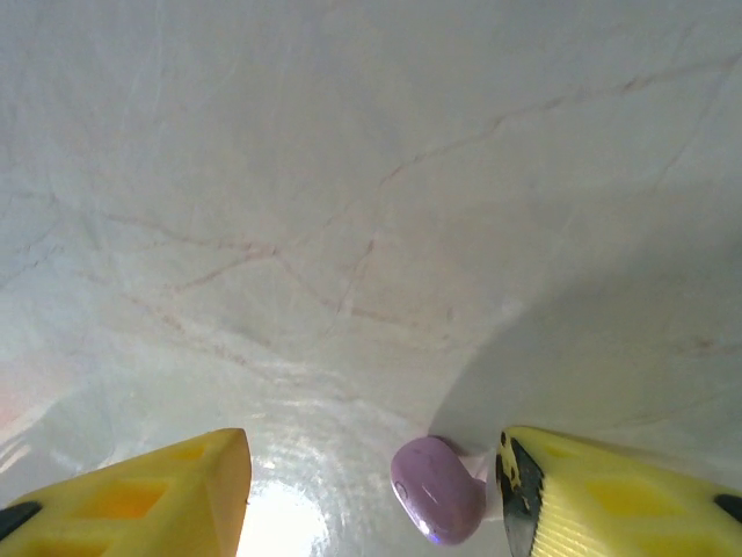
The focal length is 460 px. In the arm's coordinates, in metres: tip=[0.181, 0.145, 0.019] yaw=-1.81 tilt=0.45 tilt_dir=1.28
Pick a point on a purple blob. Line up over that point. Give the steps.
Purple blob: pixel (442, 498)
Spot straight below the gripper: (397, 413)
Gap right in the picture: about 0.015 m
Gap up in the picture: about -0.007 m
Picture right, in the arm's axes = (cos(yaw), sin(yaw)) = (cos(-1.81), sin(-1.81)) = (-0.237, -0.972)
Picture up, in the arm's axes = (-sin(yaw), cos(yaw)) = (0.972, -0.237)
Move = gap right * picture right + gap up * picture up = 0.015 * (-0.237, -0.972) + (-0.007) * (0.972, -0.237) = (-0.010, -0.013) m
Goal = tip + move = (0.181, 0.145) + (-0.010, -0.013) = (0.171, 0.132) m
Distance to move = sqrt((-0.010)^2 + (-0.013)^2) = 0.016 m
Lined up before the move (within 0.02 m)? 0.016 < 0.02, so yes
